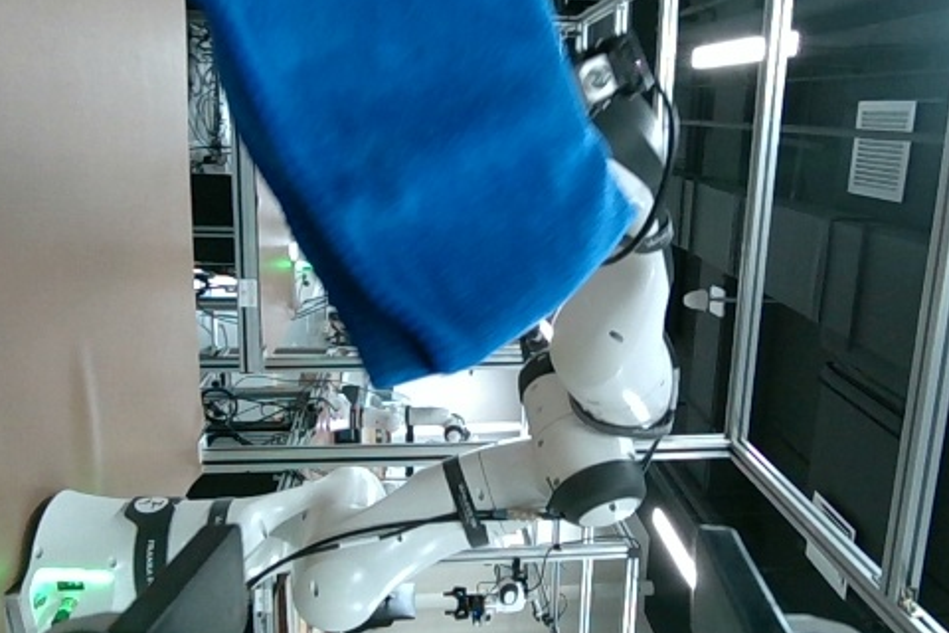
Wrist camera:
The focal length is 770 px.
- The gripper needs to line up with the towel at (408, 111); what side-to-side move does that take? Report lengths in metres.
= 0.026 left
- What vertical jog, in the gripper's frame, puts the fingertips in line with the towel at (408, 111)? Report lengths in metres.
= 0.111 up
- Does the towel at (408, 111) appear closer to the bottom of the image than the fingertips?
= no
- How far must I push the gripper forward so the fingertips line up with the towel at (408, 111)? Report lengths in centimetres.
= 9.7
